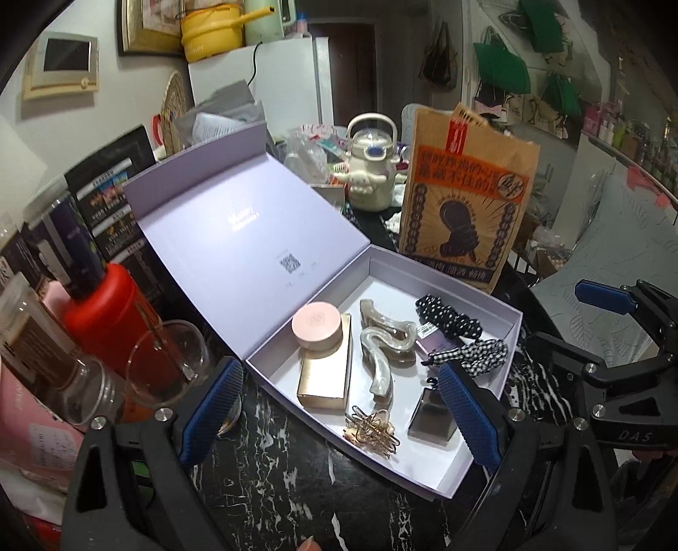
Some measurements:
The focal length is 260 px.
To decrease the gap between the round pink jar located at <317, 327> and the black-and-white gingham scrunchie located at <479, 354> by moving only the round pink jar located at <317, 327>, do I sweep it left or right in the image? Return JSON. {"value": "right"}
Using a heat-style depth colormap where near is light and far is dark, would the black-and-white gingham scrunchie located at <479, 354> or the white refrigerator located at <271, 80> be the lighter patch? Answer the black-and-white gingham scrunchie located at <479, 354> or the white refrigerator located at <271, 80>. Return JSON. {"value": "the black-and-white gingham scrunchie"}
If two balls were rolled at equal speed straight from the camera, one to the black polka-dot scrunchie located at <448, 319> and one to the cream character-shaped kettle located at <370, 165>, which object would be hit first, the black polka-dot scrunchie located at <448, 319> or the cream character-shaped kettle located at <370, 165>? Return JSON. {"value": "the black polka-dot scrunchie"}
With a gradient filter shading the upper part of the frame, which of the smoky grey square clip located at <430, 413> or the cream character-shaped kettle located at <370, 165> receives heavier shading? Return JSON. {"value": "the cream character-shaped kettle"}
Suppose a person claims the round pink jar located at <317, 327> is farther from the lens than the white refrigerator located at <271, 80>. Is that person wrong or right? Return JSON. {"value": "wrong"}
Relative to the cream character-shaped kettle located at <370, 165>, does the black polka-dot scrunchie located at <448, 319> belong to the foreground or the background of the shot? Return JSON. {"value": "the foreground"}
